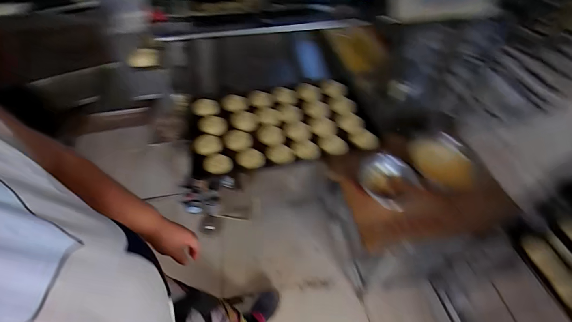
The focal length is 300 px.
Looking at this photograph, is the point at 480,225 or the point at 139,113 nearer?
the point at 480,225

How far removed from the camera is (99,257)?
0.24 meters

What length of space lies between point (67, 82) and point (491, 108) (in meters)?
2.65

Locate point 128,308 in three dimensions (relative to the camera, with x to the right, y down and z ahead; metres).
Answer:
(-0.128, 0.119, 0.242)

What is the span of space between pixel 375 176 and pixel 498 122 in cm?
131.0

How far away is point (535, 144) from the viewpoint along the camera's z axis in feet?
5.59

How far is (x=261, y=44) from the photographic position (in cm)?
147.2

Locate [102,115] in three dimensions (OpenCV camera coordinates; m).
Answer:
(-1.239, -0.306, 2.016)

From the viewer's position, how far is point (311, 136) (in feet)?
3.21

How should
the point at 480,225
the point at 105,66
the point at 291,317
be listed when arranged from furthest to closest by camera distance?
the point at 105,66 > the point at 291,317 > the point at 480,225

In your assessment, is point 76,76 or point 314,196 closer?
point 314,196

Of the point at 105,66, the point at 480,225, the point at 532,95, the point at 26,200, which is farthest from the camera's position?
the point at 105,66

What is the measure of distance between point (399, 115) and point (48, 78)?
212.7 centimetres

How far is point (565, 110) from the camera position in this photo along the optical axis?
5.235 ft

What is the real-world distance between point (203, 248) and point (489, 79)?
1.74 m

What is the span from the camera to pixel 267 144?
959 millimetres

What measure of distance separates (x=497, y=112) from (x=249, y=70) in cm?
146.9

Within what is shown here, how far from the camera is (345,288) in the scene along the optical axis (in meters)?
1.30

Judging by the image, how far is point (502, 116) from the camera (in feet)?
5.76

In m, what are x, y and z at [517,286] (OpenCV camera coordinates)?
(0.863, 0.469, 1.110)

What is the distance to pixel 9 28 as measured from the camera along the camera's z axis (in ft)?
5.56

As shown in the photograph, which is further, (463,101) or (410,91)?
(463,101)

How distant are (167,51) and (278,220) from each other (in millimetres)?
862
